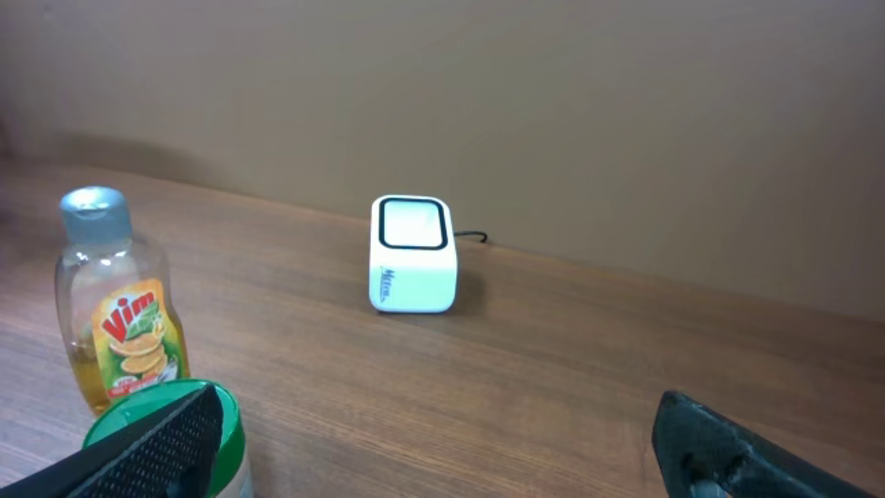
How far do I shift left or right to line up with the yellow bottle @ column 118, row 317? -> 193 millimetres left.
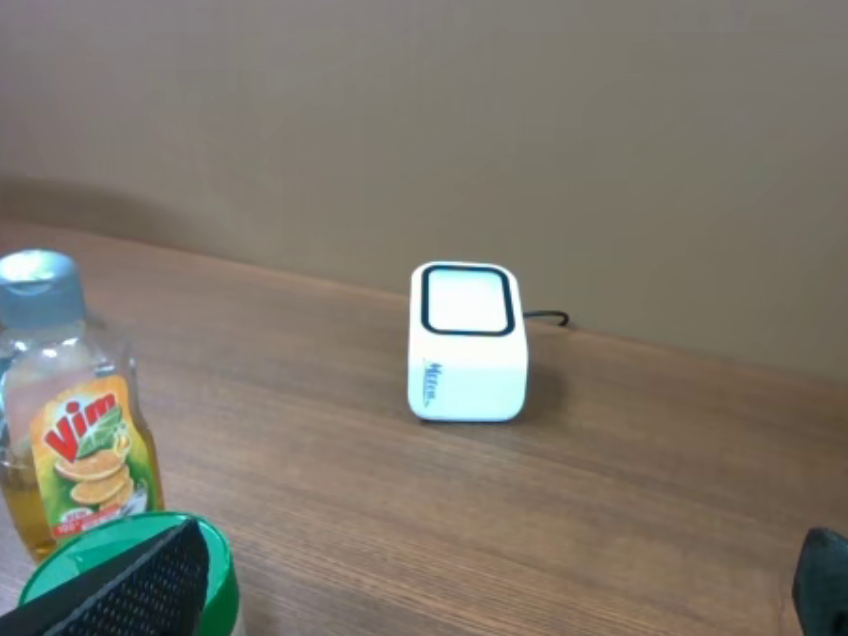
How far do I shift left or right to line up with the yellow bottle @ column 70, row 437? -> 193 millimetres left.
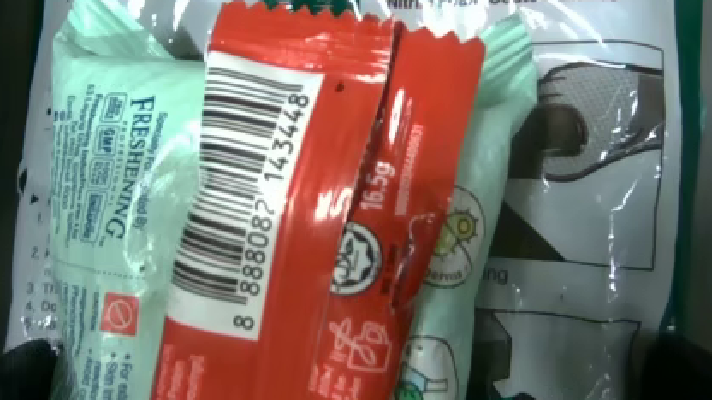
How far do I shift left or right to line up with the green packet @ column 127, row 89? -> 31 millimetres left.
